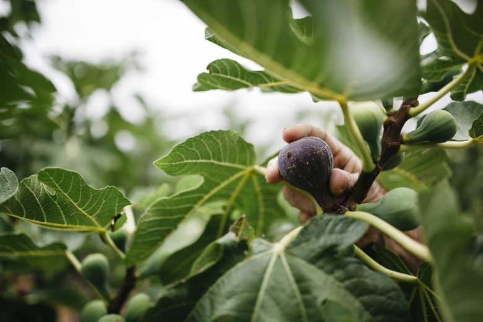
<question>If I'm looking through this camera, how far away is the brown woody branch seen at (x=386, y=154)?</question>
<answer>About 30.6cm</answer>
